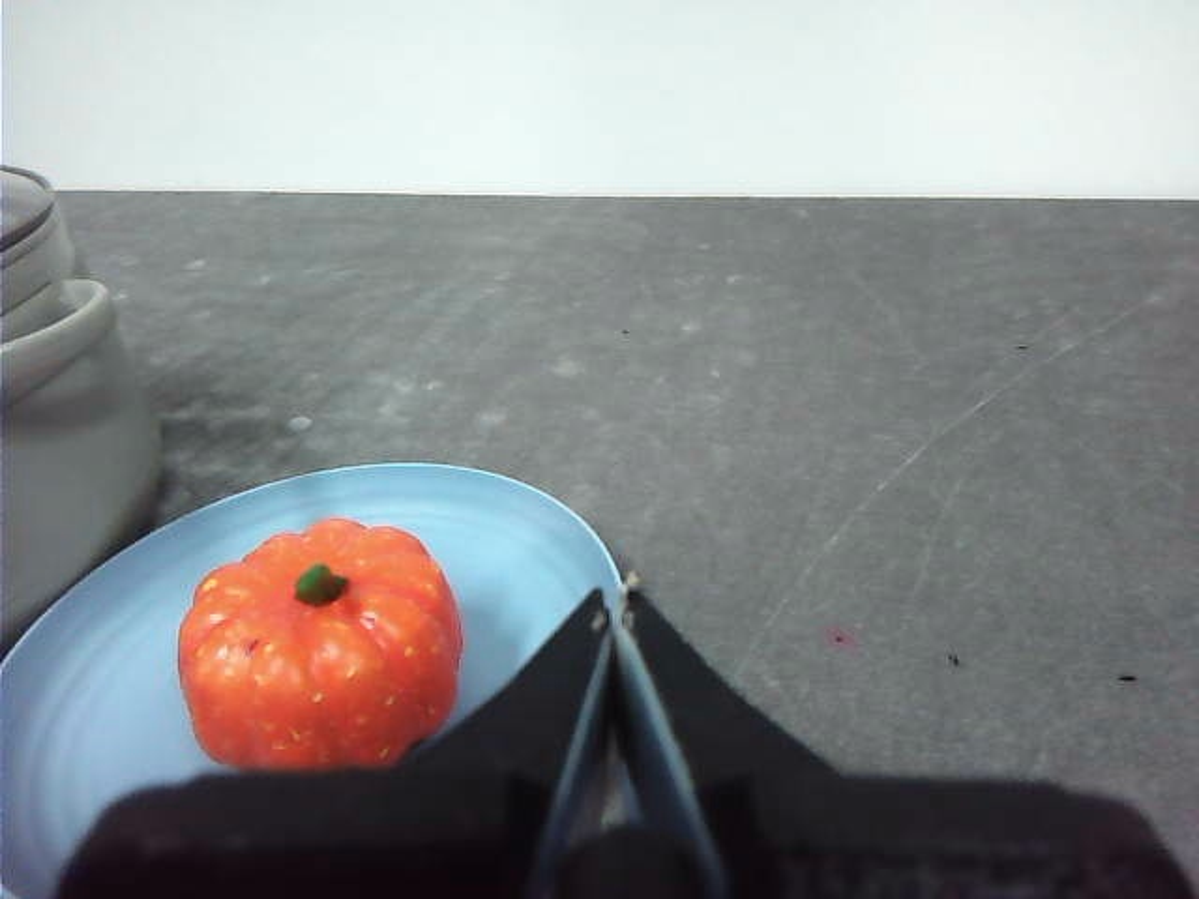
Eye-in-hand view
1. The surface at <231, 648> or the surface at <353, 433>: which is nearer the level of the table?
the surface at <353, 433>
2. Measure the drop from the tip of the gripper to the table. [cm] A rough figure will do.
13 centimetres
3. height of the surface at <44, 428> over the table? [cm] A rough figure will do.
9 centimetres
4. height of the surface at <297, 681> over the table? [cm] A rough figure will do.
5 centimetres
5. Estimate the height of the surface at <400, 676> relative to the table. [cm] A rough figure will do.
4 centimetres
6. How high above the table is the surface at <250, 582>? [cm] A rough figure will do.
6 centimetres
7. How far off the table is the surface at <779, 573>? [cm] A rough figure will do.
0 centimetres
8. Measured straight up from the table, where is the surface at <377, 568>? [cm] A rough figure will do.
6 centimetres
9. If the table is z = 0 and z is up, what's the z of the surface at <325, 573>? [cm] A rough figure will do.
6 centimetres
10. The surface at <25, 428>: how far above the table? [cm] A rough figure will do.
9 centimetres
